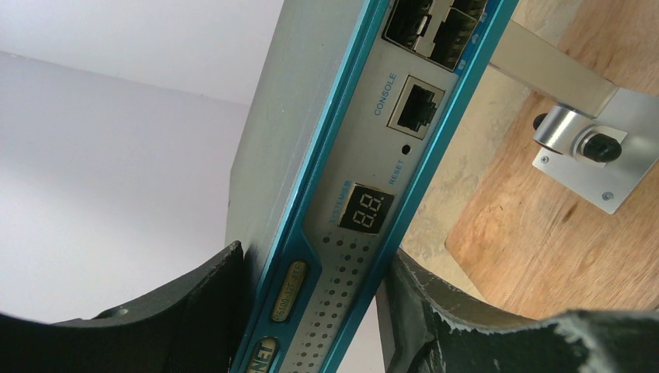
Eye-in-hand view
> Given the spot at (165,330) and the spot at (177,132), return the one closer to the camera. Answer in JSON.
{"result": "spot at (165,330)"}
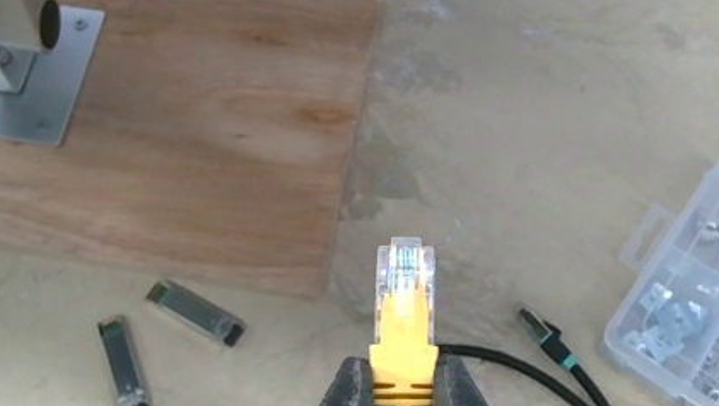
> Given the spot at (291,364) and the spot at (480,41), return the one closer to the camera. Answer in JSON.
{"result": "spot at (291,364)"}
